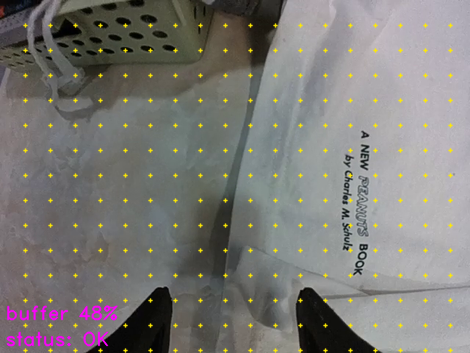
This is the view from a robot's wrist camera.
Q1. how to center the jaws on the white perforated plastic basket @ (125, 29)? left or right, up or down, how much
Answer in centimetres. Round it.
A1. left 6 cm, up 11 cm

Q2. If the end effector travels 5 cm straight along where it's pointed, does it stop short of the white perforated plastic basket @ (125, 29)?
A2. yes

